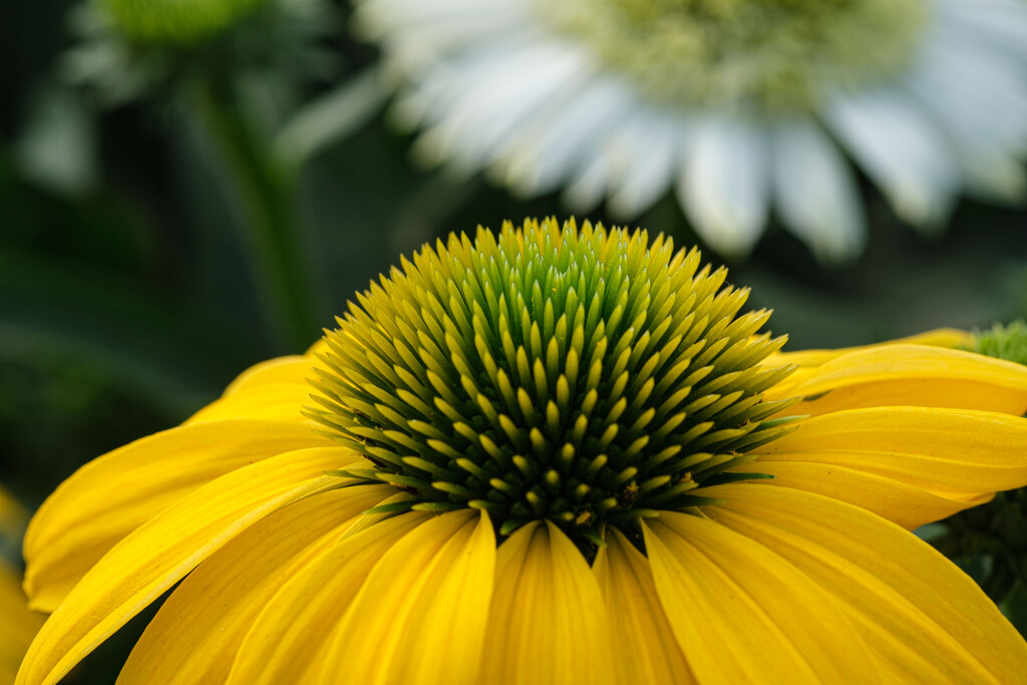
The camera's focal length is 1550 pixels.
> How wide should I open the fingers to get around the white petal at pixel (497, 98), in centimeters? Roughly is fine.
1cm.
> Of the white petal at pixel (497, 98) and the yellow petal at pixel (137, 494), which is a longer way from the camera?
The white petal.
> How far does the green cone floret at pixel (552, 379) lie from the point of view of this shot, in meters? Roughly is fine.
0.11m.
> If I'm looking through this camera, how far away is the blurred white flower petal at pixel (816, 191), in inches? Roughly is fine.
6in.
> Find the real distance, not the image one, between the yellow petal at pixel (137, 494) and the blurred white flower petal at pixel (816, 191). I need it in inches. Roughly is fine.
3in.
